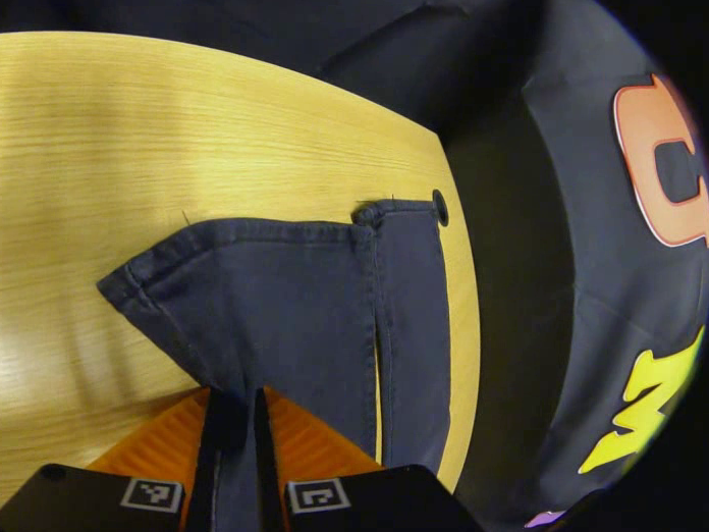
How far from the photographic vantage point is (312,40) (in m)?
0.448

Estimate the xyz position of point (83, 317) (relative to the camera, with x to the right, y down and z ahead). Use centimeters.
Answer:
(-10.4, 2.4, 9.3)

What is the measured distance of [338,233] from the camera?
8.92 inches

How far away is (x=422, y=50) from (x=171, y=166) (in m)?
0.593

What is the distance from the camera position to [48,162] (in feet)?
0.272

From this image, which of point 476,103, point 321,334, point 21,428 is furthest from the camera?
point 476,103

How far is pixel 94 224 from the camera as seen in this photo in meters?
0.101

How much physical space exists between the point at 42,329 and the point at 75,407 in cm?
4.0

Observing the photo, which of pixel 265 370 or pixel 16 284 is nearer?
pixel 16 284

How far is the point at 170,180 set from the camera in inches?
5.24

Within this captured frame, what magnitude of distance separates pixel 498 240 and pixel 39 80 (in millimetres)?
630

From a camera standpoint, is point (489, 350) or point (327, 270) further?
point (489, 350)

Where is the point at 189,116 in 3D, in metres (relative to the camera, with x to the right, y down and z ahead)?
(-0.083, -0.095, 0.145)

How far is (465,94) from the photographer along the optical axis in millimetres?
510

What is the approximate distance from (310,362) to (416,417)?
0.666ft

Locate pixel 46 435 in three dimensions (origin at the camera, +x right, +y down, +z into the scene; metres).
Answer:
(-0.113, 0.082, 0.068)

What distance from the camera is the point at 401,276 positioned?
0.302 metres

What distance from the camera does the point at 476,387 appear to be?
1.872 feet

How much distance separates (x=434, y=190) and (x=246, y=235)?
0.353m

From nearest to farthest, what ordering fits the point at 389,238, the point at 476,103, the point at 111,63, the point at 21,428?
the point at 21,428 → the point at 111,63 → the point at 389,238 → the point at 476,103

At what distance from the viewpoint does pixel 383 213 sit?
0.284 m

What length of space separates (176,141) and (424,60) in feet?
1.900

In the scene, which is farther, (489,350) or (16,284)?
(489,350)
